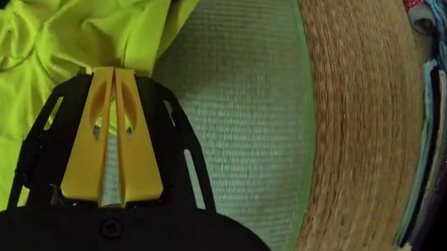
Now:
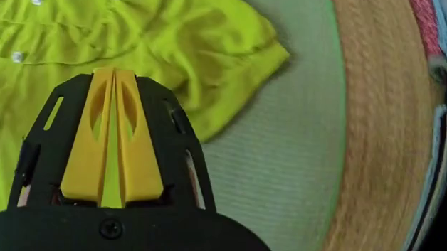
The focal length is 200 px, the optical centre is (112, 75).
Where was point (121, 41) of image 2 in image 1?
[20, 47]
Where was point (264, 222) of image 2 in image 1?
hidden
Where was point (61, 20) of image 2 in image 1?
out of view
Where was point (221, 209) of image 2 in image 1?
hidden
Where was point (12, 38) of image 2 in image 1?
out of view
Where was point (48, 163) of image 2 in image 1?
on the gripper
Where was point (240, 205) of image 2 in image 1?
hidden
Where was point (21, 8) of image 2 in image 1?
out of view
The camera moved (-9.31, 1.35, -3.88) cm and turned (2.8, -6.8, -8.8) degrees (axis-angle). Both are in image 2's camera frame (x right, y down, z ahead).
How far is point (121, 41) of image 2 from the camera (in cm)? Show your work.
In image 1: (20, 47)
Lens distortion: too large to triangulate
Depth by eye ≈ 29.2 cm
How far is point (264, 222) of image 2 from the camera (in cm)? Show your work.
In image 1: hidden, so can't triangulate
Depth by eye ≈ 15.5 cm
